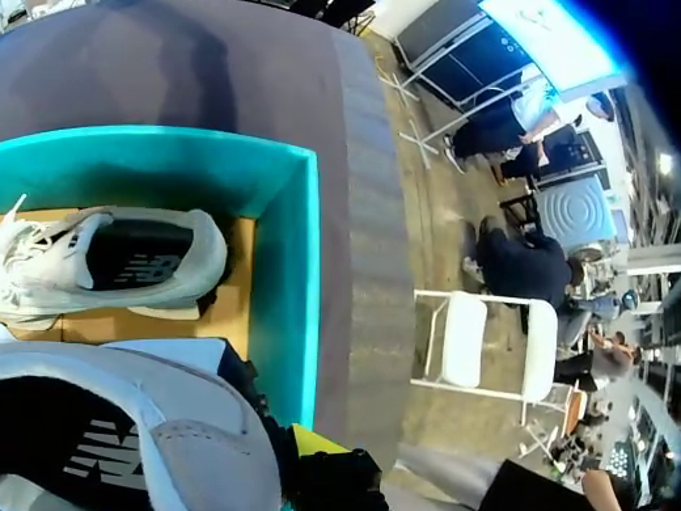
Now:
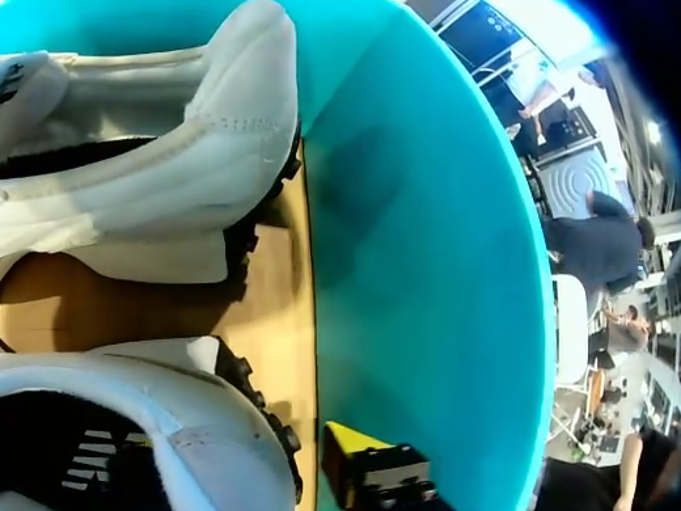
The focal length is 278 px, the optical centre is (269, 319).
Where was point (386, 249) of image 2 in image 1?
[272, 316]
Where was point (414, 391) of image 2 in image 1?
[274, 386]
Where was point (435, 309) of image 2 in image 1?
[281, 351]
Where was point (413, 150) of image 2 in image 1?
[286, 269]
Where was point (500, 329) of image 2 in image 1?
[294, 366]
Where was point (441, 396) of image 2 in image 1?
[280, 389]
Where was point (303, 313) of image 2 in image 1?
[242, 337]
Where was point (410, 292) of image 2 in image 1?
[276, 340]
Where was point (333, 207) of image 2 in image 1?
[260, 280]
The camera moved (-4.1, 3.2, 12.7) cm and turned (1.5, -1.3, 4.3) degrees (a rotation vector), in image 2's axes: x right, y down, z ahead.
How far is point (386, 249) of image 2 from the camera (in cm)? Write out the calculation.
Same point in image 1: (272, 316)
Lens distortion: too large to triangulate
Depth: about 10.6 cm
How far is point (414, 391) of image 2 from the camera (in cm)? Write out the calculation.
Same point in image 1: (274, 386)
Lens distortion: too large to triangulate
Depth: about 9.1 cm
